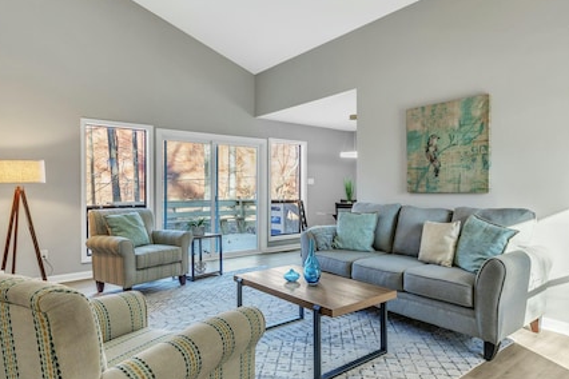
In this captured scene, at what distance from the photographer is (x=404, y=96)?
421 cm

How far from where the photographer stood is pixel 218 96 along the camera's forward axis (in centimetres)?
633

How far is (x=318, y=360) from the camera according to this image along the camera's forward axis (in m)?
2.25

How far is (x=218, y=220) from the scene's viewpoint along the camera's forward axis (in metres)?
6.42

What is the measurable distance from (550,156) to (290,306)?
2653 millimetres

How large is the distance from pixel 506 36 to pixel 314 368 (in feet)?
10.4

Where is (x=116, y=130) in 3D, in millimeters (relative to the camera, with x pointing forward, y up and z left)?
(5460, 803, 2230)

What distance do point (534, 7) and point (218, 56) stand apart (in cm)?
457

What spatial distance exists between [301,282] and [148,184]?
3545 mm

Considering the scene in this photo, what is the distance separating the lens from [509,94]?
10.6 feet

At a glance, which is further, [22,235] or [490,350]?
[22,235]

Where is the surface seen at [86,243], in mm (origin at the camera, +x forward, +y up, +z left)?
(4707, -624, 2262)

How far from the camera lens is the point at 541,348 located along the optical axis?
2.62m

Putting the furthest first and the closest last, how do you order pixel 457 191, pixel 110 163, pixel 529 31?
pixel 110 163, pixel 457 191, pixel 529 31

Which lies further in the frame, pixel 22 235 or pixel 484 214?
pixel 22 235

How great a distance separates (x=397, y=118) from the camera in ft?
14.1

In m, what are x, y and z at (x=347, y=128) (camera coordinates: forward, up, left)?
(7.80, 1.25, -1.32)

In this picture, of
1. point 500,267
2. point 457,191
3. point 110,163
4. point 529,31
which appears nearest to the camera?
point 500,267

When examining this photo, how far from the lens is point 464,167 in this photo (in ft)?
11.7

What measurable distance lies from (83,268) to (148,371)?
14.9ft

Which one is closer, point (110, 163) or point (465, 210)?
point (465, 210)

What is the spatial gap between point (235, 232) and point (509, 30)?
16.0 feet

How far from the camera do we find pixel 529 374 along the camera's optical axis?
2.28 meters
